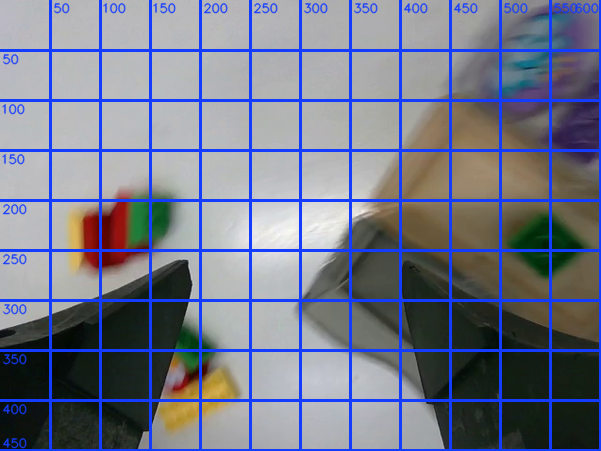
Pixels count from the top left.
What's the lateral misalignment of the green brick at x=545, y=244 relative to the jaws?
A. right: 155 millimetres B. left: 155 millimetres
A. right: 155 millimetres
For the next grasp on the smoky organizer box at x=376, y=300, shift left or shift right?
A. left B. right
B. right
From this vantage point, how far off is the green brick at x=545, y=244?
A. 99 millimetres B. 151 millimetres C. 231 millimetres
C. 231 millimetres
